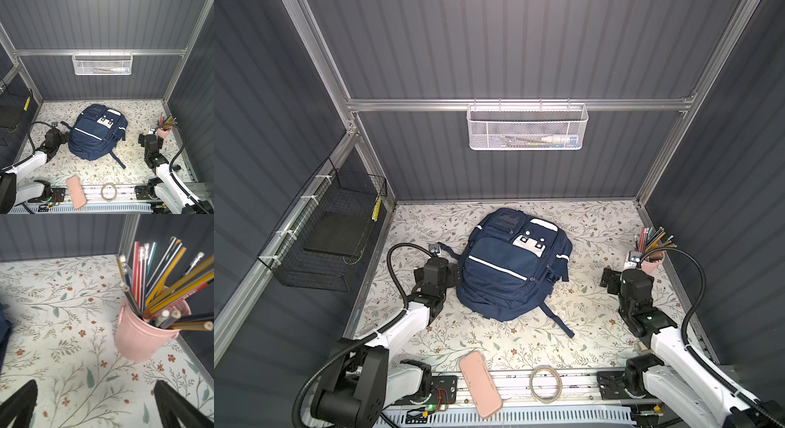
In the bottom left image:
Quick one: fingertip distance to the pink pot near (137, 340)? Reply in plain English.
Answer: Distance from the claw tips to the pink pot near (137, 340) is estimated at 11.5 centimeters.
